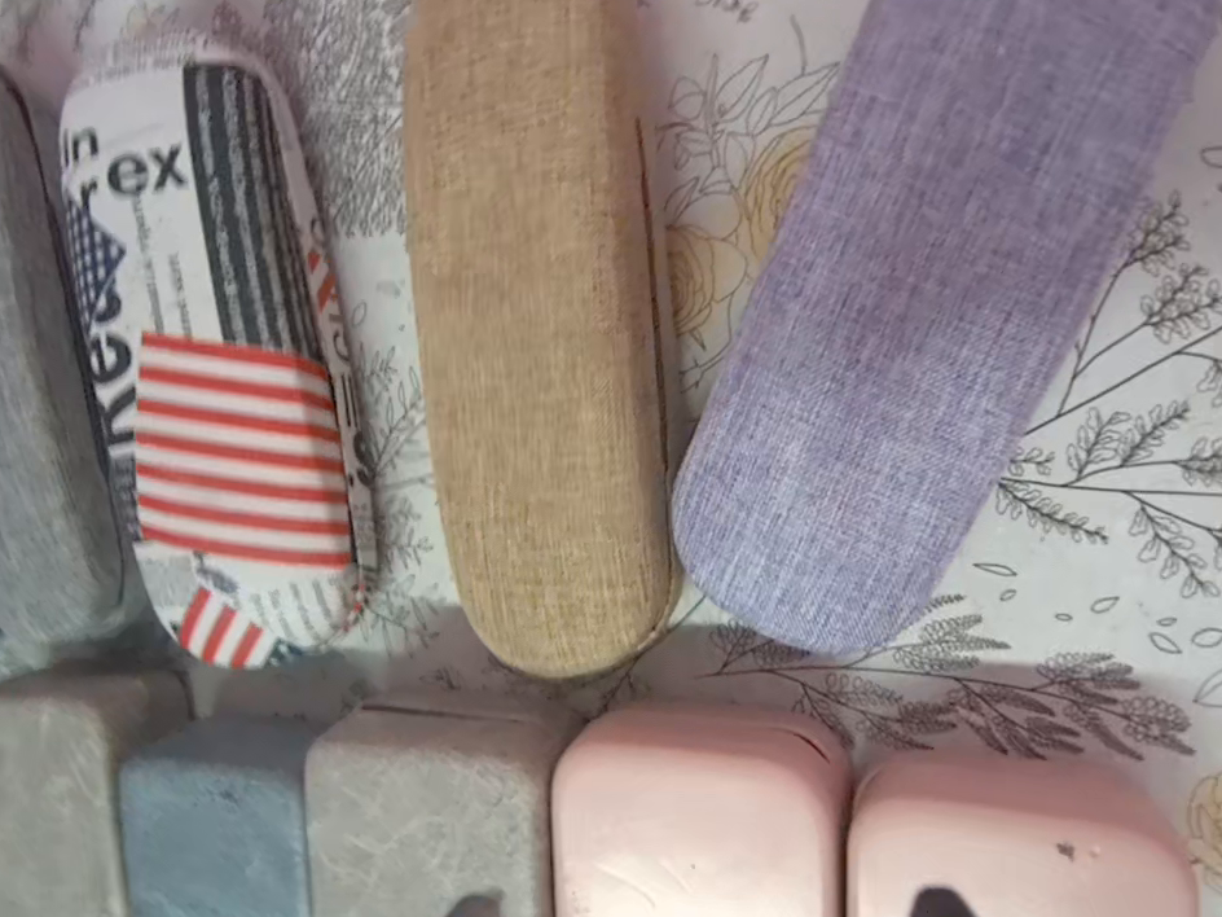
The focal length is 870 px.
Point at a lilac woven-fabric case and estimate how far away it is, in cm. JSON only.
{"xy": [1040, 20], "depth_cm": 16.4}
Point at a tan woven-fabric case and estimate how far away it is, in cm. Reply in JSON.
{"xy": [530, 229], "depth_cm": 19.6}
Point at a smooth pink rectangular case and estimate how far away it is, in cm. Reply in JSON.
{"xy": [694, 797], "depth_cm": 20.1}
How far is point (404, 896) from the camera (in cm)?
21.8
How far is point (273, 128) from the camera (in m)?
0.237
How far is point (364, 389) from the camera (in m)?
0.255
